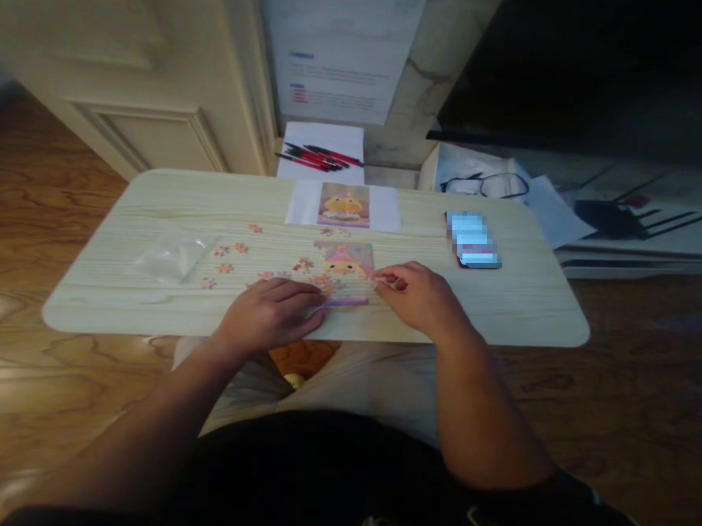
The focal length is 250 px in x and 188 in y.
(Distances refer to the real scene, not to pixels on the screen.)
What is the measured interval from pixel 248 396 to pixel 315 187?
0.547 metres

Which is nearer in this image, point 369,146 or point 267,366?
point 267,366

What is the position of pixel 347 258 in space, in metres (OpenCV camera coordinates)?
(-0.006, -0.011, 0.418)

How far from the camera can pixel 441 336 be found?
280mm

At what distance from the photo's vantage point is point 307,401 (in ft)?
1.323

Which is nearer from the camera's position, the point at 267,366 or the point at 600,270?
the point at 267,366

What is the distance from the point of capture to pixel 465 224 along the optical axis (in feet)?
1.588

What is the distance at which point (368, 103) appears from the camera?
0.661 meters

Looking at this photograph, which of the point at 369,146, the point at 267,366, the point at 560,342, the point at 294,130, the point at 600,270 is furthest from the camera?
the point at 600,270

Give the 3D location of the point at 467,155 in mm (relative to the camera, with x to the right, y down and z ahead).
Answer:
(371, -456, 811)

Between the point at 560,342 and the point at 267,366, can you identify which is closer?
the point at 560,342

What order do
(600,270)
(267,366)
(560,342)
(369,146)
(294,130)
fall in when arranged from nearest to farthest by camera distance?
(560,342) < (267,366) < (294,130) < (369,146) < (600,270)

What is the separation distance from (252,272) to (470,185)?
0.710 metres

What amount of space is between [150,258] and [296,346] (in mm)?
769

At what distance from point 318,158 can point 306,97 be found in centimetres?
22.8

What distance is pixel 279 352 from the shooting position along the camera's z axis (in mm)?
993

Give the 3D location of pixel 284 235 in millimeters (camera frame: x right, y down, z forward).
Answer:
(-112, -61, 421)

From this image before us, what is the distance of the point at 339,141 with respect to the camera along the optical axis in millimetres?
656

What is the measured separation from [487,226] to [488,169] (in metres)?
0.458

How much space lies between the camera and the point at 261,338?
0.275 meters

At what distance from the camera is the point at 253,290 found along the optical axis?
1.008ft

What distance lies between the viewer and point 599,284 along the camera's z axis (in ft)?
4.405

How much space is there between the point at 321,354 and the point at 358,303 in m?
0.697
